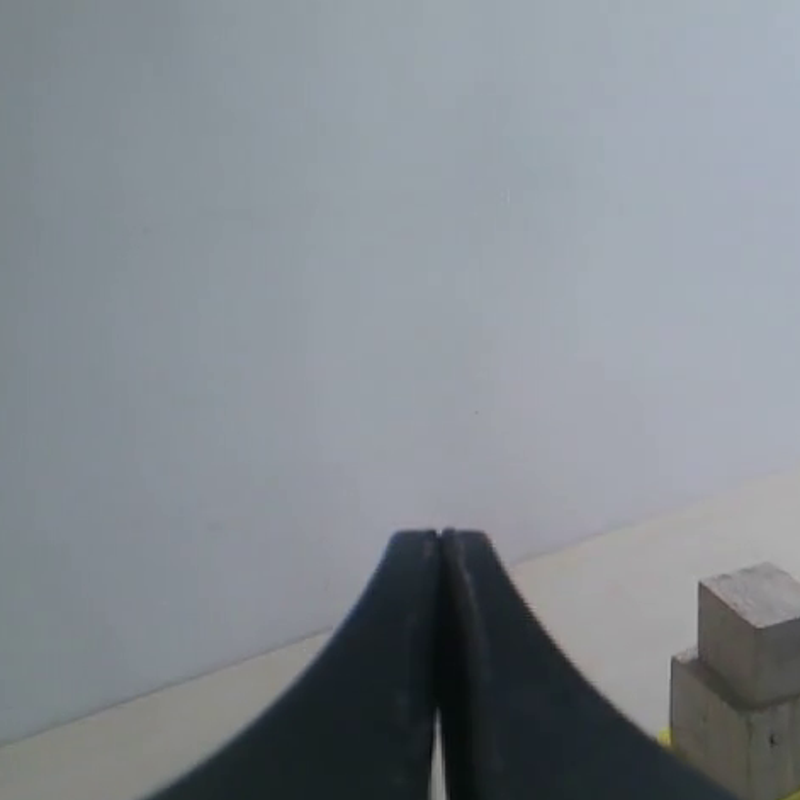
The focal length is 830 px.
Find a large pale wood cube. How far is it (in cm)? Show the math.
Location: (765, 624)
Endpoints: (765, 564), (765, 704)
Span in the image = 704 − 564 = 140 px
Physical span ≈ 5.9 cm
Distance = focal length × physical span ÷ span in the image = 830 × 5.9 ÷ 140 = 35.0 cm
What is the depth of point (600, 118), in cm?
69.5
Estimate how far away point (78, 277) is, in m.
0.556
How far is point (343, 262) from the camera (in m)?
0.633
